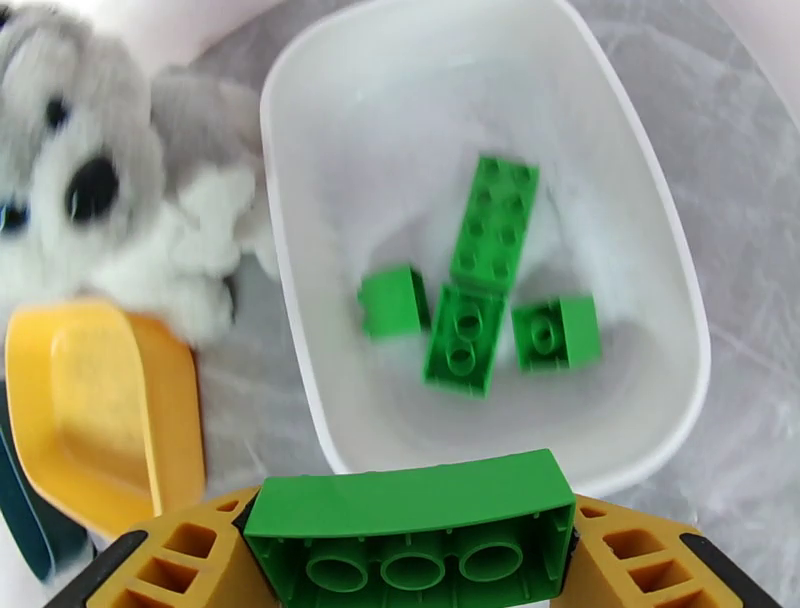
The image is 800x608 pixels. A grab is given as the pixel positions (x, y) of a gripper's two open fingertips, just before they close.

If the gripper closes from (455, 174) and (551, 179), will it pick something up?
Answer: No

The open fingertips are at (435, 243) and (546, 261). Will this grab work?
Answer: Yes

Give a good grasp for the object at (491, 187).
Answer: [[436, 261], [535, 281]]

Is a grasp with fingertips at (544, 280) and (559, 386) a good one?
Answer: Yes

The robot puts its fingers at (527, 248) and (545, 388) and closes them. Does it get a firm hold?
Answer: No

